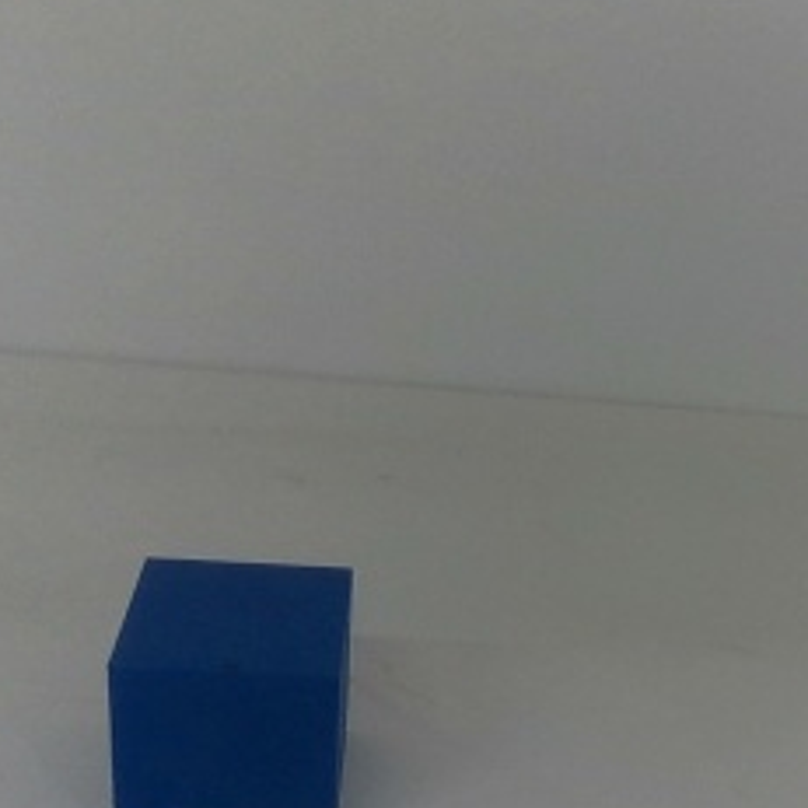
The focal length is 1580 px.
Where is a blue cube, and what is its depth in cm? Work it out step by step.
Location: (229, 662)
Opposite edges: (108, 699), (346, 709)
Size in the image = sqrt((346 - 108)^2 + (709 - 699)^2) = 238 px
True size ≈ 5.4 cm
Distance from the camera = focal length * true size / size in the image = 1580 * 5.4 / 238 = 35.8 cm
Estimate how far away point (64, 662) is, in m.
0.445
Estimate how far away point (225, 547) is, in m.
0.517
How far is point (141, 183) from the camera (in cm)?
61.2
